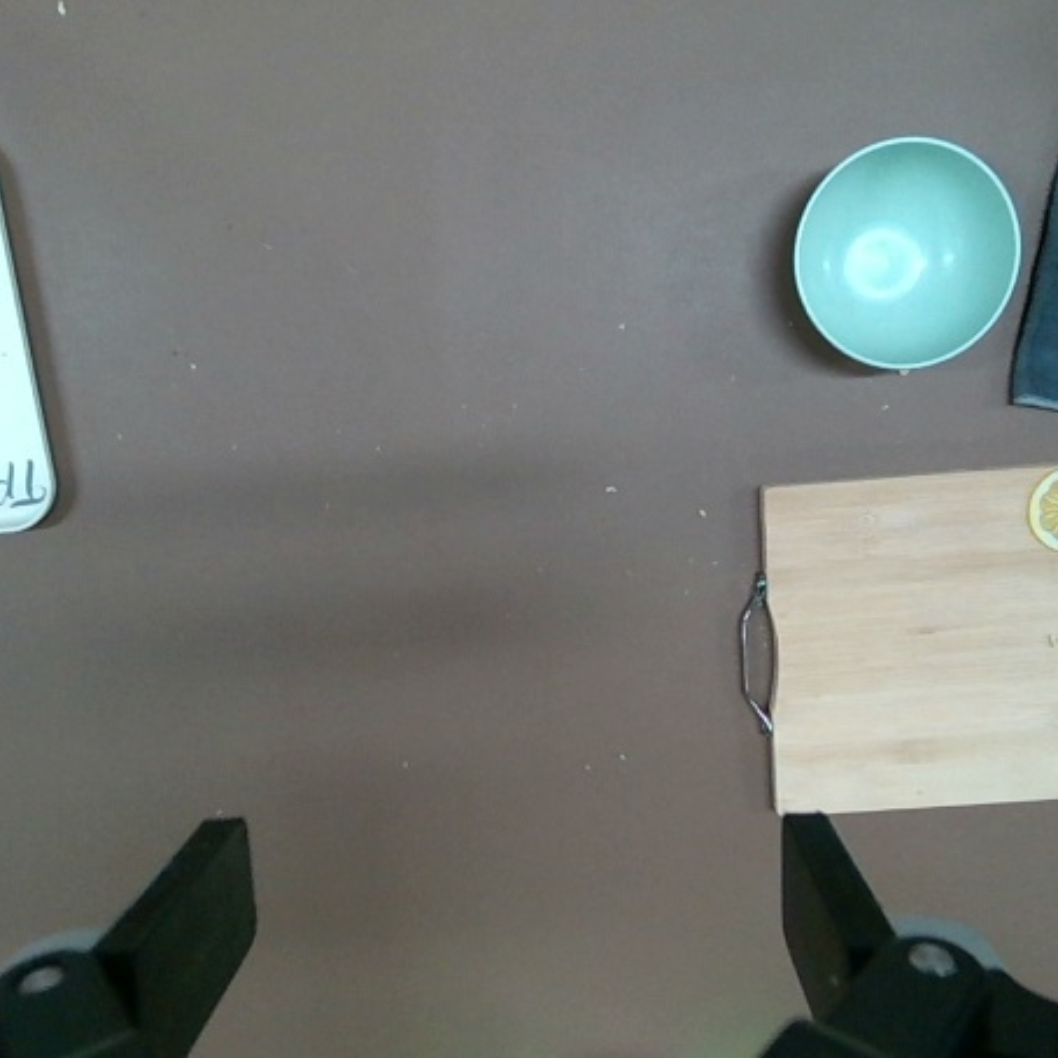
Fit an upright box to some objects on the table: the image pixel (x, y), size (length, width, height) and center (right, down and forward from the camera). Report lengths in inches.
turquoise bowl: [907, 252], [5.1, 5.1, 1.8], [9.0, -6.6, 21.3] in

